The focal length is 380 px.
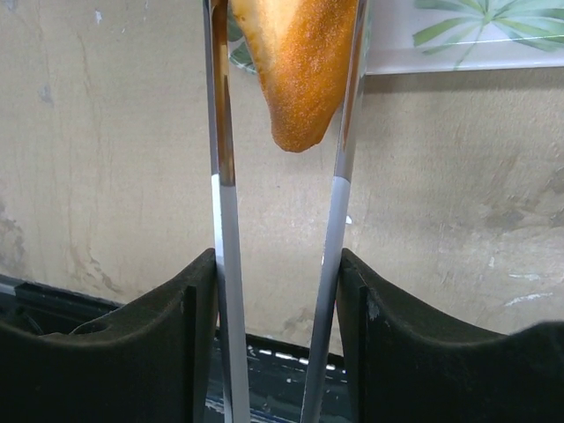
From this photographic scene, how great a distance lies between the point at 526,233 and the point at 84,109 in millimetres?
298

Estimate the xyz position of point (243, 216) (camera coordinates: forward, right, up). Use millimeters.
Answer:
(252, -25, -3)

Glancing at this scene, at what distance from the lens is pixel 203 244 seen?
275 millimetres

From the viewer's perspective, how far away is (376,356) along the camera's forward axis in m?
0.086

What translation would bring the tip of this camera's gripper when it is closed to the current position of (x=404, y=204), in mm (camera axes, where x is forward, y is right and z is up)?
(56, 68, 21)

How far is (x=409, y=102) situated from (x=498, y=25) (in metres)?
0.047

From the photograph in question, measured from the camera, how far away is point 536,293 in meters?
0.191

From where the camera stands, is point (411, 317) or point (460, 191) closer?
point (411, 317)

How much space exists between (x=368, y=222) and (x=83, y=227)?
0.805 feet

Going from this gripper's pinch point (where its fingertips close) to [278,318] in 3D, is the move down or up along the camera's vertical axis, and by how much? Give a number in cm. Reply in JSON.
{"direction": "down", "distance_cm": 5.7}

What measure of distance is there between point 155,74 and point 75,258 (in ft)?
0.638

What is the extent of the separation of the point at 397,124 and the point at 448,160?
3.1 centimetres

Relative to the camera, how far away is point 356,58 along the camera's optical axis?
14.8 centimetres

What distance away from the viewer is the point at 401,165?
200mm

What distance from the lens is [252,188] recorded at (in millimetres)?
243

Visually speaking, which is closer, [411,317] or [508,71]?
[411,317]

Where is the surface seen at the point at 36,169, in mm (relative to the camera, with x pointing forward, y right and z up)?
(328, -213, 36)

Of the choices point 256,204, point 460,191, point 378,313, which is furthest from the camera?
point 256,204

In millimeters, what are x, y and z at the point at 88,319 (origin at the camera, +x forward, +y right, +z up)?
(353, -182, -101)

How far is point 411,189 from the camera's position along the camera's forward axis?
0.201m

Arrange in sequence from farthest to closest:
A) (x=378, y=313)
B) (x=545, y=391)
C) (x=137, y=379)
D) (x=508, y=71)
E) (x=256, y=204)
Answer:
1. (x=256, y=204)
2. (x=508, y=71)
3. (x=378, y=313)
4. (x=137, y=379)
5. (x=545, y=391)

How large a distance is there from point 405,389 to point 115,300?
32.4 cm

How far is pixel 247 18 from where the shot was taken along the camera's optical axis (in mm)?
148

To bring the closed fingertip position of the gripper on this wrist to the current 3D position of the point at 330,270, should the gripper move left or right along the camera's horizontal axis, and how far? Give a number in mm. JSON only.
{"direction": "right", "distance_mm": 19}

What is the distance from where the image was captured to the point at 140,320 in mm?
80

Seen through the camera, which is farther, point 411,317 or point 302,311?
point 302,311

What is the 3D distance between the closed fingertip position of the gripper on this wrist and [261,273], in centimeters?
11.4
